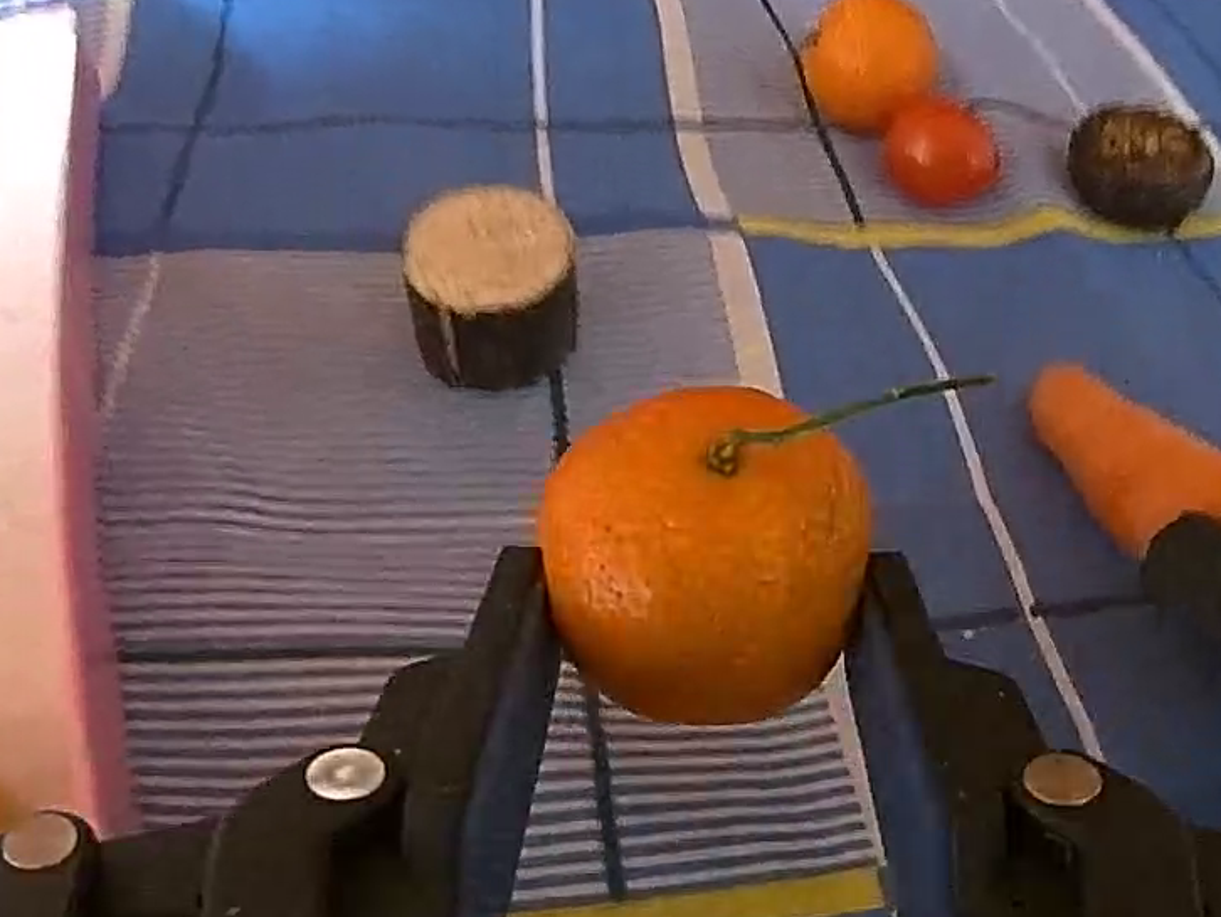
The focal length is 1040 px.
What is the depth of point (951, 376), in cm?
21.8
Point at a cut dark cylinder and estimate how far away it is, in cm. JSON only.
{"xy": [486, 268], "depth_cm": 19.5}
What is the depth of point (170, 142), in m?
0.248
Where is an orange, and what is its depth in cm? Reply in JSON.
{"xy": [702, 594], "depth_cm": 10.0}
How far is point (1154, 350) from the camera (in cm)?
23.0
